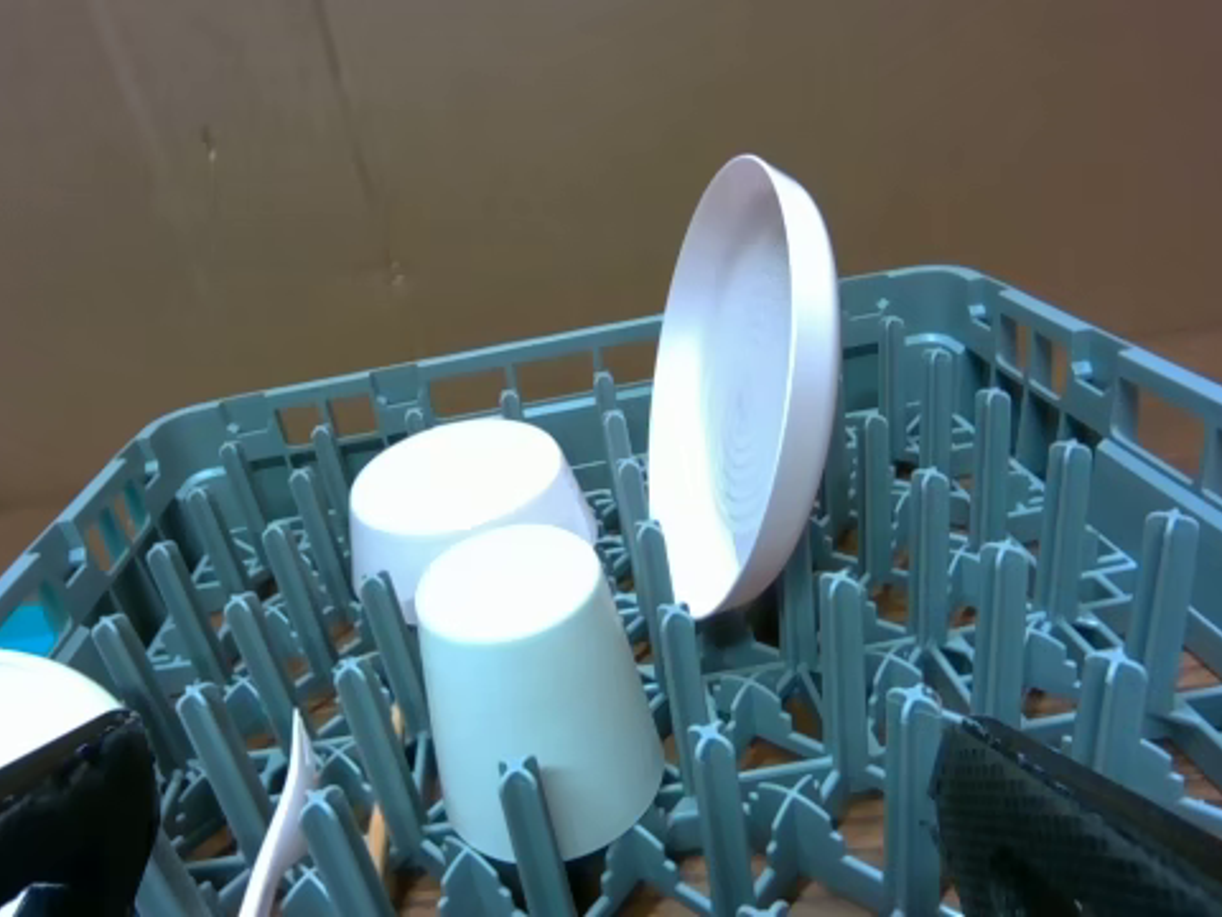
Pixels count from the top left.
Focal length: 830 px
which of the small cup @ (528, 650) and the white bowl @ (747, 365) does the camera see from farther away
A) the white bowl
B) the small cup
A)
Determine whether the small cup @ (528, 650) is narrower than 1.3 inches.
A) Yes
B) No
B)
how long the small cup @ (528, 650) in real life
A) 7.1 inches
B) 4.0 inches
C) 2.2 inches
B)
